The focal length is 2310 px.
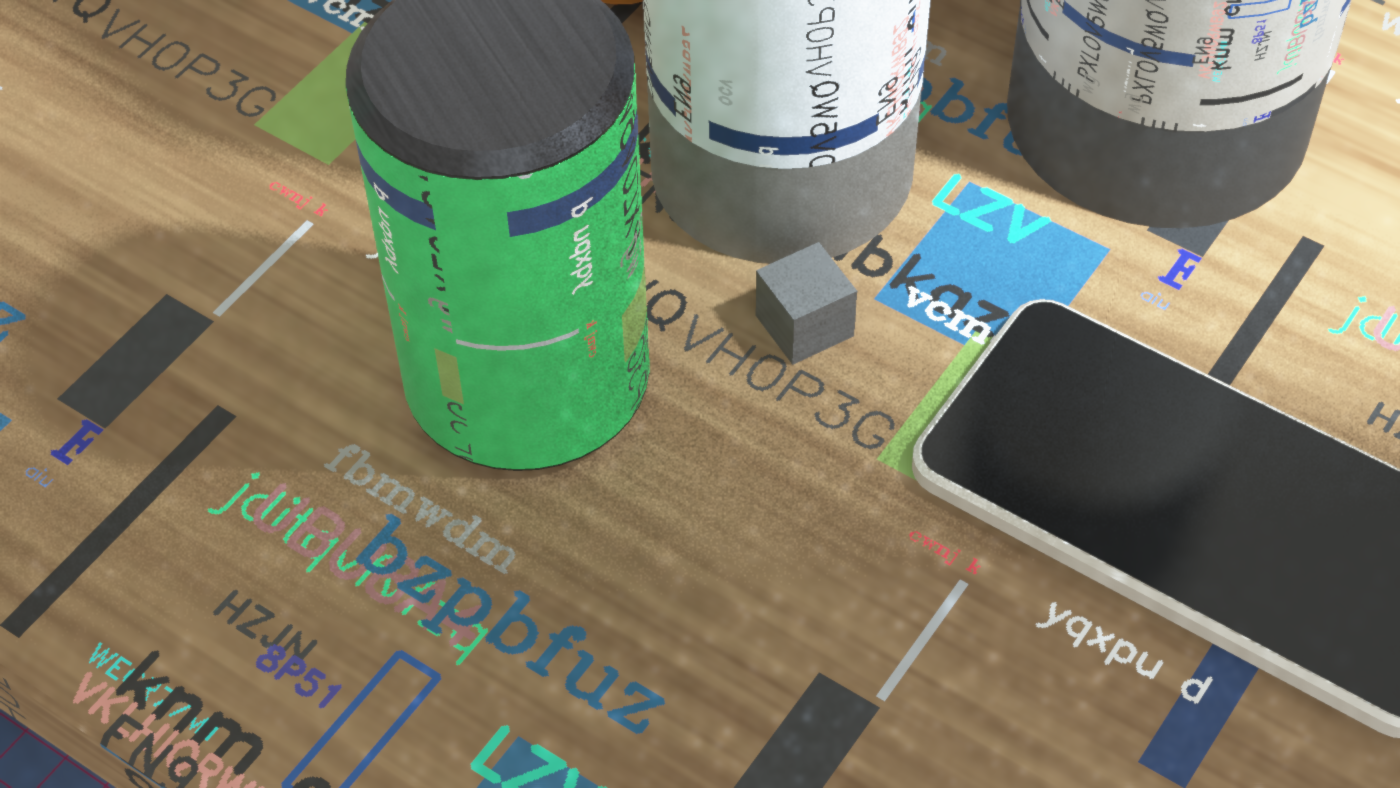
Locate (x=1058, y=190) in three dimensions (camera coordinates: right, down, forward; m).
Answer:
(0.102, -0.058, 0.658)

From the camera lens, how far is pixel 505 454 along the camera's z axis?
59.4 centimetres

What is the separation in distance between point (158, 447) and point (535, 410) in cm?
10.7

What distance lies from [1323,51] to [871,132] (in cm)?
12.2

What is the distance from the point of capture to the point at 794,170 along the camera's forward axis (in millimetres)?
613

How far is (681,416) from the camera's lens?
0.61 metres

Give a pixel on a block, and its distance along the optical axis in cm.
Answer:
(805, 303), 61.1 cm

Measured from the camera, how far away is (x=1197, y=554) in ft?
1.89

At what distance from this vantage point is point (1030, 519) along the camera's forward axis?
1.914 feet

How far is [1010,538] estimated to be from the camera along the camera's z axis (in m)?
0.59

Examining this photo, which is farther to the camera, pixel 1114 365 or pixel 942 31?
pixel 942 31

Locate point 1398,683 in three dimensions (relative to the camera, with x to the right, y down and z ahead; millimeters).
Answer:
(168, 69, 554)

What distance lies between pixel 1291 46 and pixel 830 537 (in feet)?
0.57

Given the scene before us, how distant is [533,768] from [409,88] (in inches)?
6.45

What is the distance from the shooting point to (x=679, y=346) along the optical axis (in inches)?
24.72

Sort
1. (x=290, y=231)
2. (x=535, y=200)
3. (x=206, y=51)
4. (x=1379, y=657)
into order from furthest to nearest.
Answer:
1. (x=206, y=51)
2. (x=290, y=231)
3. (x=1379, y=657)
4. (x=535, y=200)

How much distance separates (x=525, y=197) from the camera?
1.689 feet

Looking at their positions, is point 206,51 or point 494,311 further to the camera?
point 206,51
